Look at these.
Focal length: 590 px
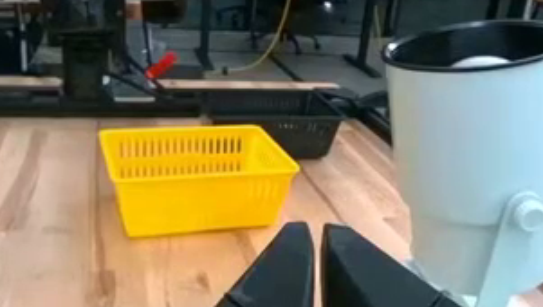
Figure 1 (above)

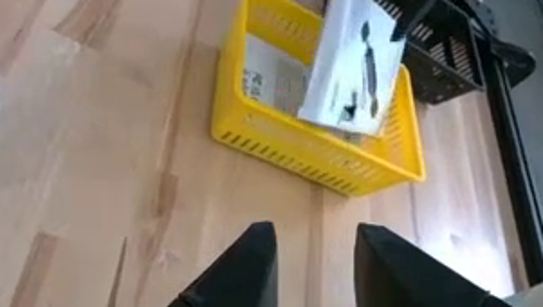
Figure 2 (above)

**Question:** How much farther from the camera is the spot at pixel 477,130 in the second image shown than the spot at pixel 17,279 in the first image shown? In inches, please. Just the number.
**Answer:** 8.0

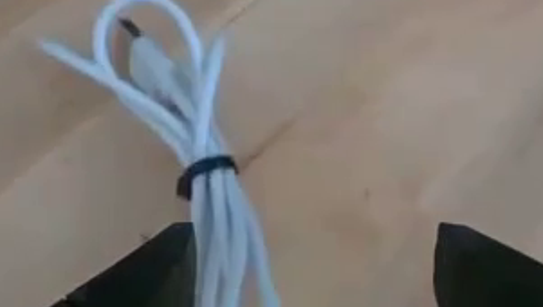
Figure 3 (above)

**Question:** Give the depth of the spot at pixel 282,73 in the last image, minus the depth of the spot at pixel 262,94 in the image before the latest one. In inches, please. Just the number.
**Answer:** -8.2

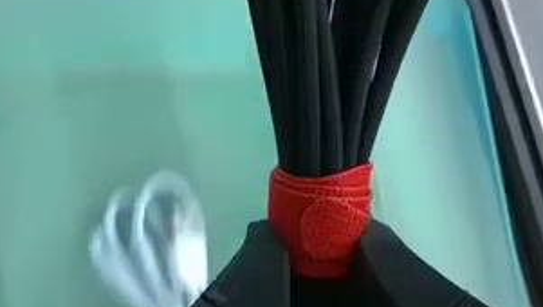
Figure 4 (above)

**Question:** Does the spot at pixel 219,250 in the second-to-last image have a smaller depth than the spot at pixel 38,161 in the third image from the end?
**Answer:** yep

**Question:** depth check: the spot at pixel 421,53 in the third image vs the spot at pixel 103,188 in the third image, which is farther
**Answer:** spot at pixel 421,53 in the third image

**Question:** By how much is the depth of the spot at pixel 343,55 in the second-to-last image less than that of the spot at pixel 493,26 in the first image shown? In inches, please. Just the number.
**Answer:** 6.9

